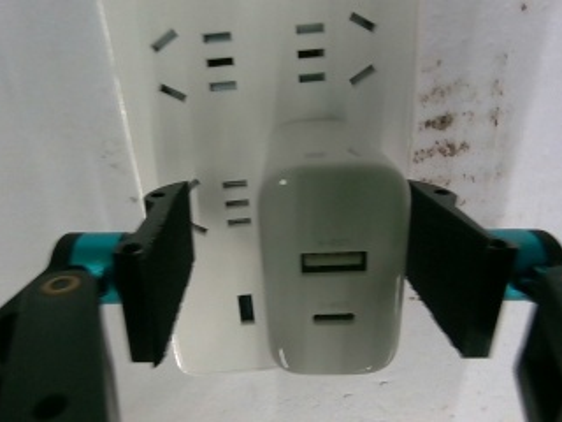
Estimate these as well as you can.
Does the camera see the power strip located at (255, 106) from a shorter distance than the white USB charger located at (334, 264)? No
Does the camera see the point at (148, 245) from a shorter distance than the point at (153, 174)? Yes
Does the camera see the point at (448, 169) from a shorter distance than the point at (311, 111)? No
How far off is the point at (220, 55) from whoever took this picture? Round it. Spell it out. Ten centimetres
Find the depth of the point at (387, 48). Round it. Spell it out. Eleven centimetres
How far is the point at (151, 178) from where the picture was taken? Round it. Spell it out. Eleven centimetres
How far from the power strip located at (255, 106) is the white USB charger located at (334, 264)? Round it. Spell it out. Five centimetres
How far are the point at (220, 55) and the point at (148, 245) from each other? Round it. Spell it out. Six centimetres
